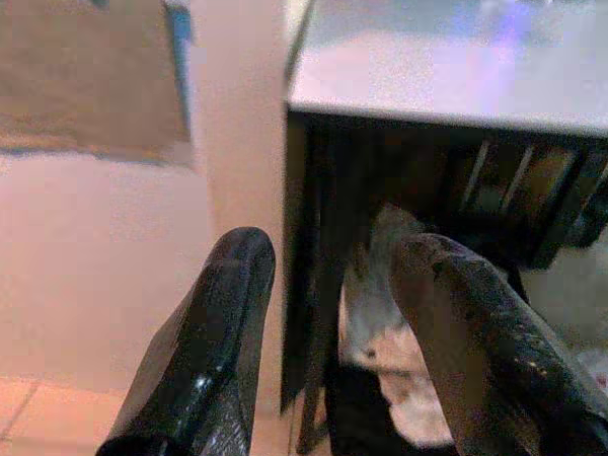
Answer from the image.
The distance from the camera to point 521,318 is 0.07 m.
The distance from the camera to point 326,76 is 0.33 m.
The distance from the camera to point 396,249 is 0.11 m.
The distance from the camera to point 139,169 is 0.46 m.
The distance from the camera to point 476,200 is 0.88 m.
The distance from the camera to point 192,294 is 0.07 m.
